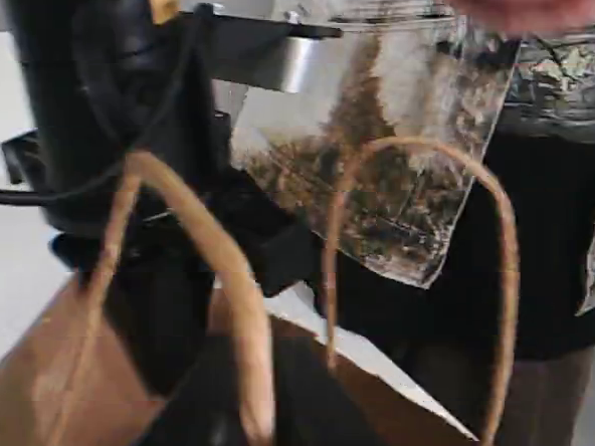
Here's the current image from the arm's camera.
- Give the 3D distance separating the spot at pixel (x=547, y=241) and the spot at pixel (x=117, y=134).
A. 1.106 metres
B. 0.513 metres
C. 2.386 metres
D. 0.238 metres
- B.
- closer to camera: the spot at pixel (x=296, y=389) or the spot at pixel (x=517, y=372)?
A. the spot at pixel (x=517, y=372)
B. the spot at pixel (x=296, y=389)
- B.
- What's the depth to the spot at pixel (x=547, y=241)?
A. 0.229 metres
B. 0.745 metres
C. 0.503 metres
D. 0.340 metres
- B.
- the depth at the spot at pixel (x=516, y=148)?
A. 0.483 metres
B. 0.710 metres
- B.
